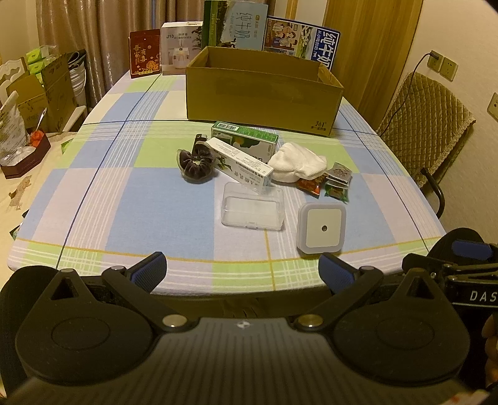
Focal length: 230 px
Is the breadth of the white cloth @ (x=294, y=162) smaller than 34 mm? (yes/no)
no
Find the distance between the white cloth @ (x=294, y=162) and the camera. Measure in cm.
36.5 cm
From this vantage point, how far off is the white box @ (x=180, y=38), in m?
0.609 m
